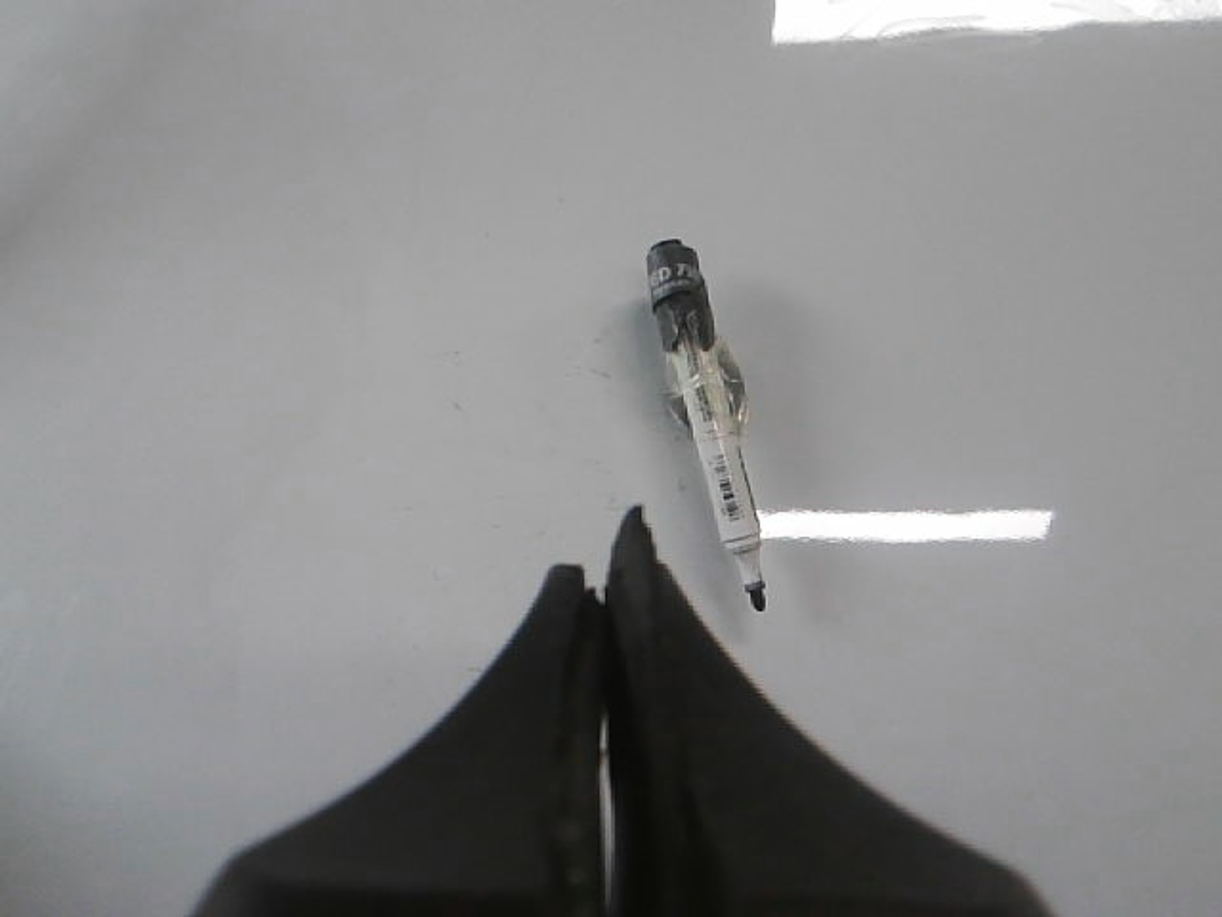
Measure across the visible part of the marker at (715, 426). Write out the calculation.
True size ≈ 13.4 cm
Edge pixels: (664, 241), (765, 601)
Size in the image = √((765 − 664)² + (601 − 241)²) = 374 px
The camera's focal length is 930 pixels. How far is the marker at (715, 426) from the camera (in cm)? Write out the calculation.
Depth = focal length × true size ÷ size in the image = 930 × 13.4 ÷ 374 = 33.3 cm
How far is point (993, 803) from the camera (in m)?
0.329
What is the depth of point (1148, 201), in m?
0.363
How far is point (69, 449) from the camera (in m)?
0.369
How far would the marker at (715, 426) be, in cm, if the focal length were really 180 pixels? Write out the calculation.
Depth = focal length × true size ÷ size in the image = 180 × 13.4 ÷ 374 = 6.4 cm
